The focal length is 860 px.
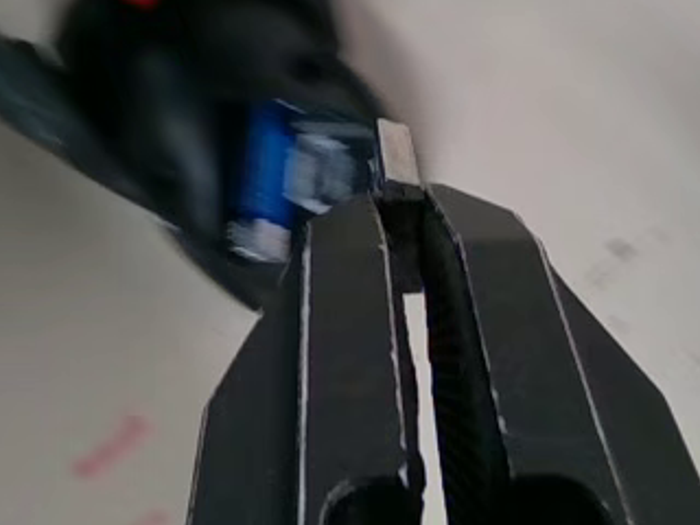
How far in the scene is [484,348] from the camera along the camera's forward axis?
0.069m

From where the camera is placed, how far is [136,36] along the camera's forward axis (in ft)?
0.670

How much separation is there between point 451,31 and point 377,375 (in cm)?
16.7

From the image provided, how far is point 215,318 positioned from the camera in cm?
22.3

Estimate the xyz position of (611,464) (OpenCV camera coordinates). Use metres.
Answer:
(0.018, 0.014, 0.063)

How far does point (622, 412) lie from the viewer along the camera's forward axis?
6.7 centimetres

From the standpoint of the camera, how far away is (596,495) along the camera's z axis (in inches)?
2.42

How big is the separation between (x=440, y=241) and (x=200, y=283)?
0.483 feet

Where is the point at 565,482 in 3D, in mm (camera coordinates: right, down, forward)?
(15, 15, 62)

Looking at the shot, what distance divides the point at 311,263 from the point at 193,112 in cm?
12.8

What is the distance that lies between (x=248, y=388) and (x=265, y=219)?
0.421 ft

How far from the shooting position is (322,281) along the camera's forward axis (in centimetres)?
7.6

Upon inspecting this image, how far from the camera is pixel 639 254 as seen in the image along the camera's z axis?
0.203m

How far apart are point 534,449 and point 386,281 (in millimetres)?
20

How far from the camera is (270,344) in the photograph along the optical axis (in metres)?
0.072

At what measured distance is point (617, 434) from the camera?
6.6 centimetres

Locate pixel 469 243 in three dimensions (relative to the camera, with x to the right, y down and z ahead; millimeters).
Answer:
(11, -2, 79)
